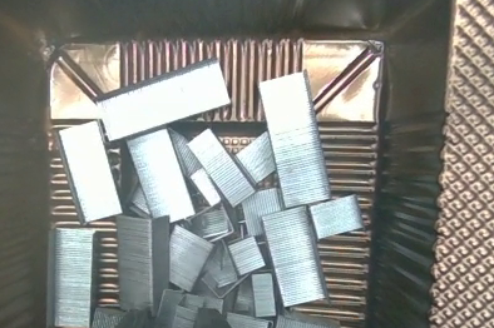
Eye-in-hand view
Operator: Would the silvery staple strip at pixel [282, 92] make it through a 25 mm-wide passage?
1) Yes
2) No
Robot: 1) Yes
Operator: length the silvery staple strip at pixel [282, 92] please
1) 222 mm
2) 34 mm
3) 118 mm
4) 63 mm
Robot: 2) 34 mm
